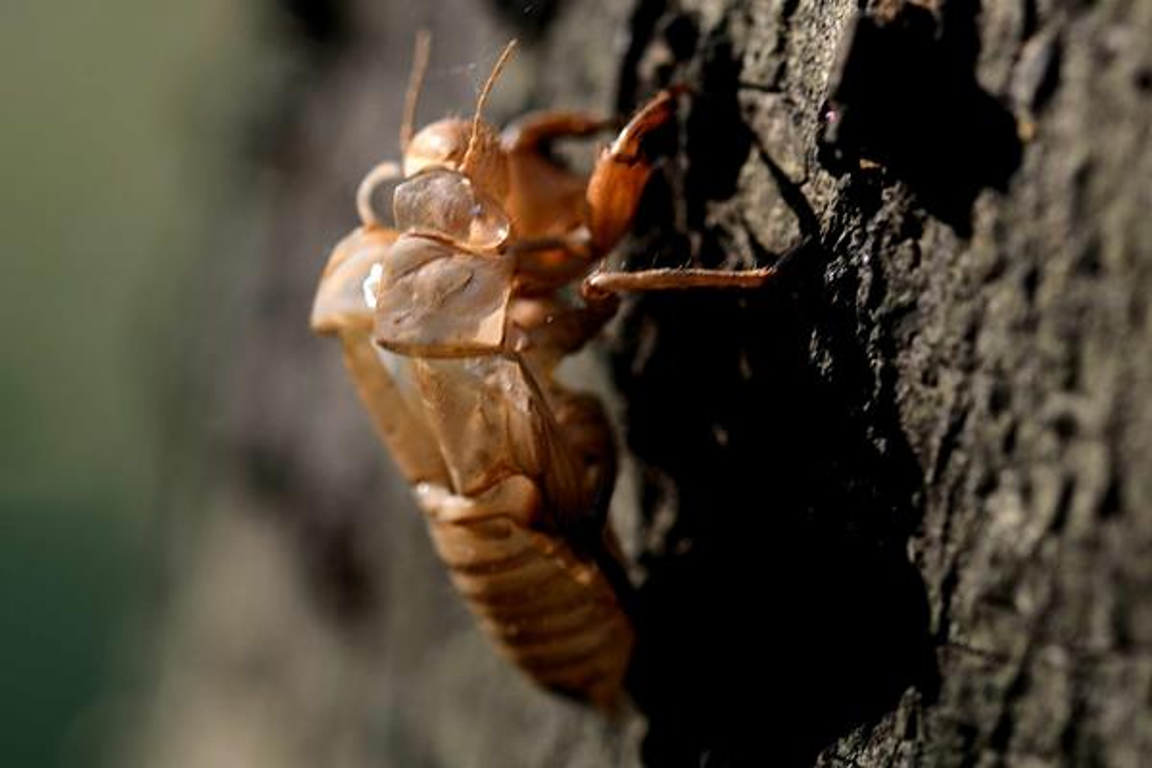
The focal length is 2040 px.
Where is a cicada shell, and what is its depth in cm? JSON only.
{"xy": [492, 369], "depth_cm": 9.8}
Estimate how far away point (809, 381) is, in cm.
8.9
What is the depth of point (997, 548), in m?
0.08
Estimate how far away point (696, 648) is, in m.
0.10
